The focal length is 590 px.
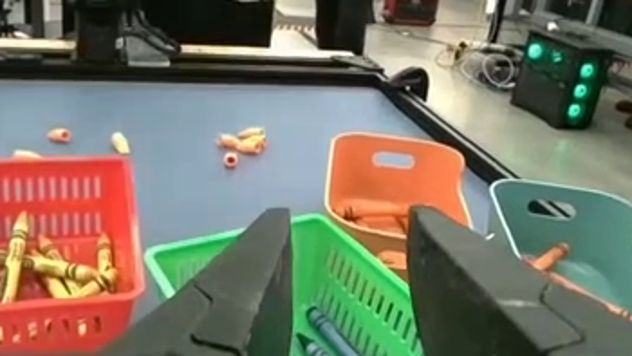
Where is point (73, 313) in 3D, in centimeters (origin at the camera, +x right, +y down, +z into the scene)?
(-10.8, 6.0, 25.9)

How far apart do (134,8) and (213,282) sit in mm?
692

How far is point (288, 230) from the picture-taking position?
0.093m

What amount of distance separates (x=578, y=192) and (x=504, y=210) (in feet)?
0.180

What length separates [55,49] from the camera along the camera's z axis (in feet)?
2.363

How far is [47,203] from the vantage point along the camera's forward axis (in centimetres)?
37.8

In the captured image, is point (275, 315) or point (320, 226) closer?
point (275, 315)

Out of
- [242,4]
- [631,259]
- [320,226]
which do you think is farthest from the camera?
[242,4]

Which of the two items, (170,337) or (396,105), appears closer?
(170,337)

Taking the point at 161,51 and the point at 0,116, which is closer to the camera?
the point at 0,116

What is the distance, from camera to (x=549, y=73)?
12.109 feet

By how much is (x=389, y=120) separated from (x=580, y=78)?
330.7 centimetres

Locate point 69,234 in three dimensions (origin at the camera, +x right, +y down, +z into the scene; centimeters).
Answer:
(-16.5, 3.7, 38.6)

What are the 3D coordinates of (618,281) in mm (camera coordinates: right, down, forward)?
(206, 70, 412)

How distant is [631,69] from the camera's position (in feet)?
13.211

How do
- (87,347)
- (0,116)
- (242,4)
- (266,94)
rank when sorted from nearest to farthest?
1. (87,347)
2. (0,116)
3. (266,94)
4. (242,4)

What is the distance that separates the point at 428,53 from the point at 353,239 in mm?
4716

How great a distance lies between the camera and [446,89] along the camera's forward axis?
4335 mm

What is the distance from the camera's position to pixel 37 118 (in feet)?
1.892

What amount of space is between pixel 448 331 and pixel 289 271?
0.081 feet

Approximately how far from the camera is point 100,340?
0.901 ft

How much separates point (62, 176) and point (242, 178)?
0.560ft

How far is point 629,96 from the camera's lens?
412.2cm
